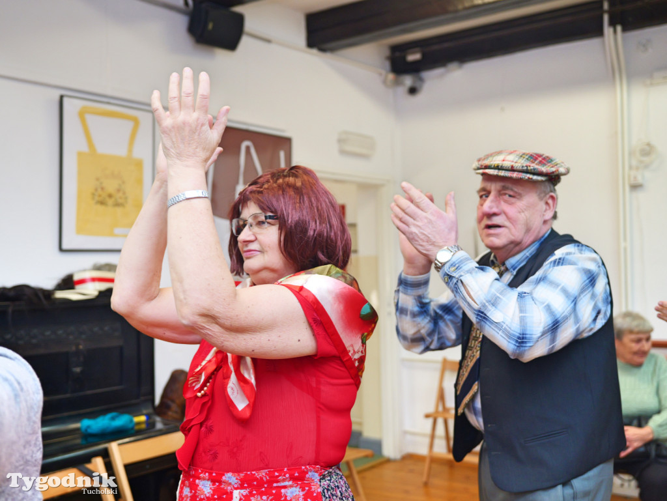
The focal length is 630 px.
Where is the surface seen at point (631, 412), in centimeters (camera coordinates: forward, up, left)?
(345, -89, -164)

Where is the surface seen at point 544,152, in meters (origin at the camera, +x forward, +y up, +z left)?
(4.90, 0.77, -1.65)

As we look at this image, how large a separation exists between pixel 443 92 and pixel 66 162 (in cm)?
330

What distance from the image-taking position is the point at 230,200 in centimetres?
408

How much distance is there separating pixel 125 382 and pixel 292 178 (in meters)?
2.14

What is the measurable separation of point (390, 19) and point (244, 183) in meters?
1.57

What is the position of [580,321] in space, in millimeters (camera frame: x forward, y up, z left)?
(1564, -177, -616)

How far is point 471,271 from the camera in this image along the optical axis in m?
1.53

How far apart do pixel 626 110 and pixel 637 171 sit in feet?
1.45

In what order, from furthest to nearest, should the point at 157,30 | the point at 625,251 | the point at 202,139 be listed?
the point at 625,251 > the point at 157,30 > the point at 202,139

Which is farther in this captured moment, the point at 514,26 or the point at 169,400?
the point at 514,26

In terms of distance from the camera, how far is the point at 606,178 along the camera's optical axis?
4598 millimetres

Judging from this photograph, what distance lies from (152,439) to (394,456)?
2.97 metres

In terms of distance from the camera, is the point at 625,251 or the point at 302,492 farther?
the point at 625,251

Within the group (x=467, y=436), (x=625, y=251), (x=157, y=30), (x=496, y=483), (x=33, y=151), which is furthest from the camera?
(x=625, y=251)

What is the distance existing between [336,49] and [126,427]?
3253 mm

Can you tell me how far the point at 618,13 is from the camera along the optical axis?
440 cm

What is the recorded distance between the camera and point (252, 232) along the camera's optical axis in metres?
1.37

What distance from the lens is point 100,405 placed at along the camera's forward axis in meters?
3.03

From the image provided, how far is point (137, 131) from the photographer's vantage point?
11.7 feet

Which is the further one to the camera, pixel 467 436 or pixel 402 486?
pixel 402 486

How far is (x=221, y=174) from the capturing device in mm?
4004

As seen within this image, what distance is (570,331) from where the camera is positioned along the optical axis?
155 cm
